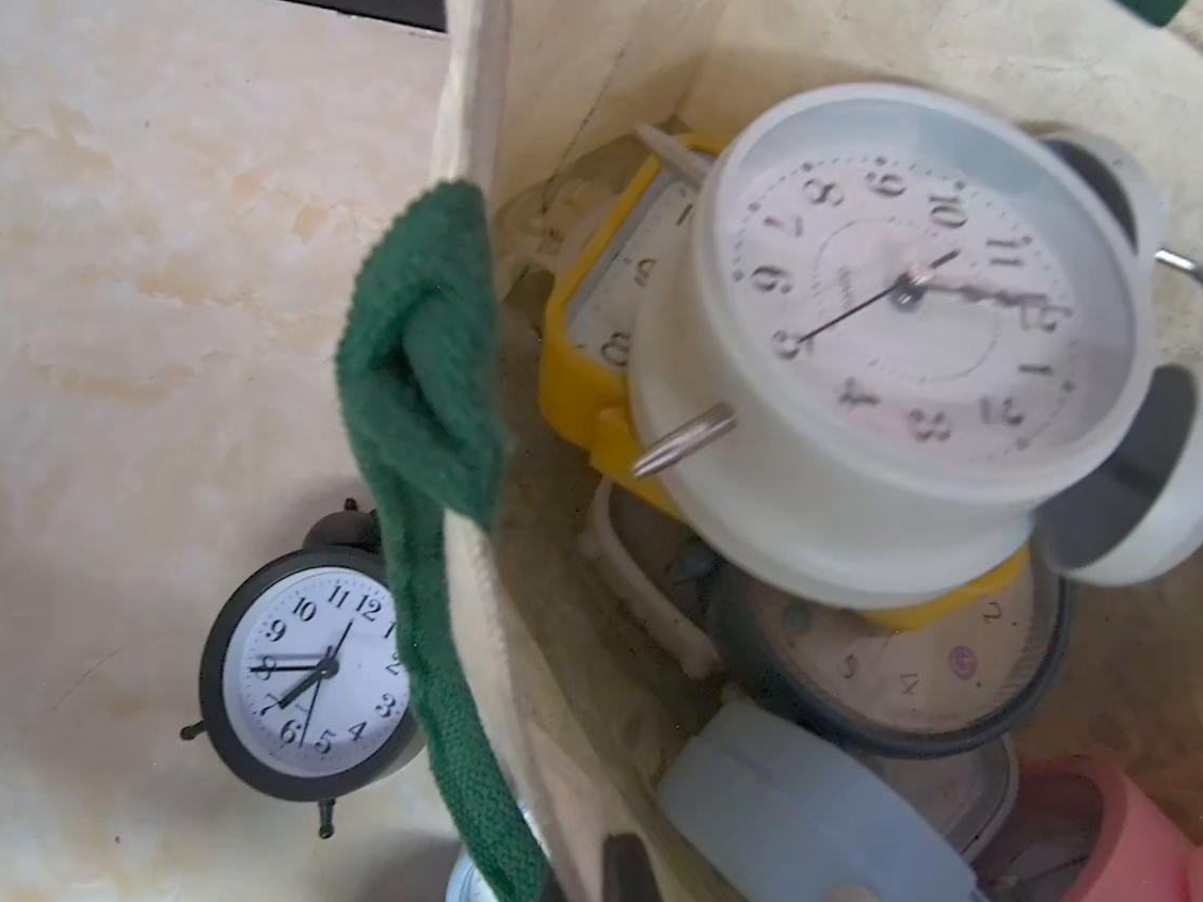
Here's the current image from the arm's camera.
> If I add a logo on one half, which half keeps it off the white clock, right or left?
left
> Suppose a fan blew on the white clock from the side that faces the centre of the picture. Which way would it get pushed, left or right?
right
